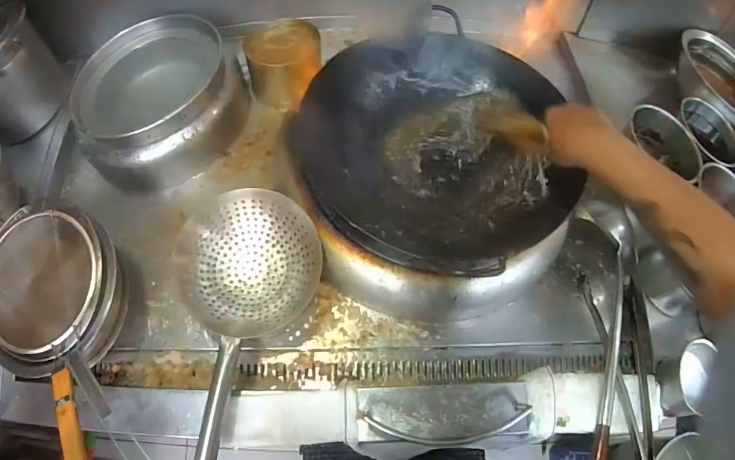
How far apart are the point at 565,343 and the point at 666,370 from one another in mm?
208

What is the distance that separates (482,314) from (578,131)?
40.9cm

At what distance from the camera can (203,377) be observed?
715 millimetres

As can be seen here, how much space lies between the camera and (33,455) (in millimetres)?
1026

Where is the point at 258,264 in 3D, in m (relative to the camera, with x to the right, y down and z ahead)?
(-0.177, 0.053, 0.726)

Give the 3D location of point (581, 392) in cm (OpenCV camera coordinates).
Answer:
(34.4, 24.1, 63.4)

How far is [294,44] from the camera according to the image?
2.850 feet

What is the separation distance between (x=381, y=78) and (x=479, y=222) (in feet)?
1.008

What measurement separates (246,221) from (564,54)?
87.0cm

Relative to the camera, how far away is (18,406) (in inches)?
24.92

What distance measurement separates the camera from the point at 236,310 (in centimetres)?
69.9

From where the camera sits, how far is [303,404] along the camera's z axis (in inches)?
25.11

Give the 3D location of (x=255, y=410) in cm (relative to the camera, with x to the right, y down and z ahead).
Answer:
(-16.8, 26.8, 63.4)

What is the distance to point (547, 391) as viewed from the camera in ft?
2.051

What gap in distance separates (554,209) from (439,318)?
0.276 m

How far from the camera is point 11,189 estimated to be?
0.768m

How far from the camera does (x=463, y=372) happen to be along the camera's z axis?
2.404ft
